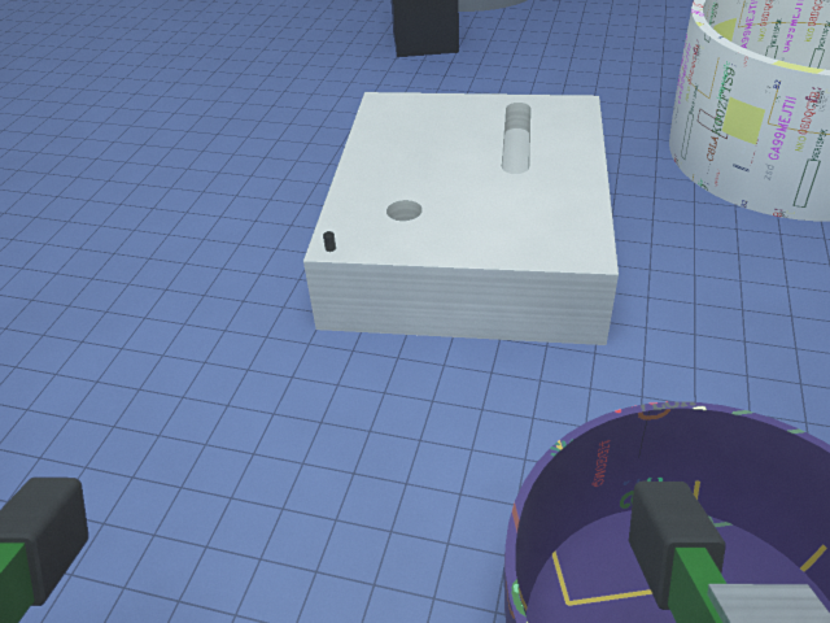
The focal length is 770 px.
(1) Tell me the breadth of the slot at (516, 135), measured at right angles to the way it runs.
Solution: 1 centimeter
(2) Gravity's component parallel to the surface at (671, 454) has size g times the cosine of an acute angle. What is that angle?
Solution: 4°
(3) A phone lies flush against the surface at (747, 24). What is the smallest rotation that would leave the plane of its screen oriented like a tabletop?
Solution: 89°
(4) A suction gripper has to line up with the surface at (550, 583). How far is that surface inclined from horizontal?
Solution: 0°
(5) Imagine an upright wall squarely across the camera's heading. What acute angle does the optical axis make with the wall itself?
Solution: 47°
